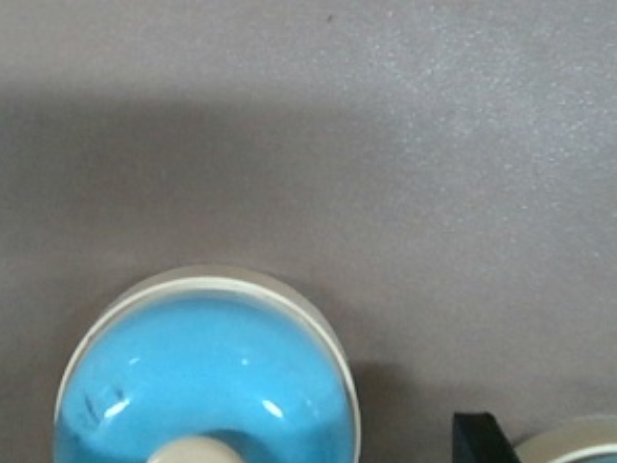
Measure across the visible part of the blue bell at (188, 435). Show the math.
Real size ≈ 5.5 cm
Opposite edges: (55, 435), (359, 435)
Apparent size = 359 − 55 = 304 px
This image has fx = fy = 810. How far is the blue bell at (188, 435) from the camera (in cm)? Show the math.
Depth = focal length × real size / apparent size = 810 × 5.5 / 304 = 14.7 cm
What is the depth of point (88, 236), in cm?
17.8
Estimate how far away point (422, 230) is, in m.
0.175
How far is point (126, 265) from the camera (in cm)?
17.7
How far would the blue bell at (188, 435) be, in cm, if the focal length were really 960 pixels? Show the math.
Depth = focal length × real size / apparent size = 960 × 5.5 / 304 = 17.4 cm
